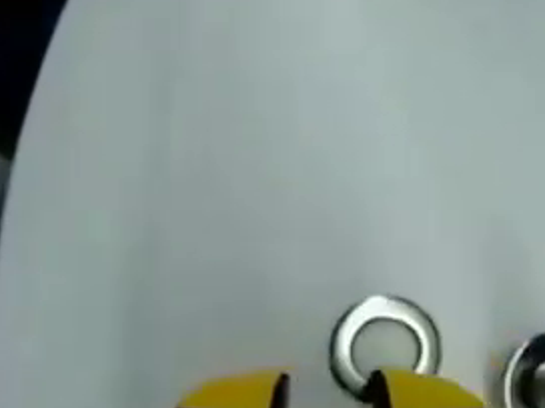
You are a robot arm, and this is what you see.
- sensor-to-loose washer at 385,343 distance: 12.9 centimetres.
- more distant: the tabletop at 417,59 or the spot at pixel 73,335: The tabletop at 417,59.
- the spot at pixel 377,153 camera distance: 15.7 centimetres.
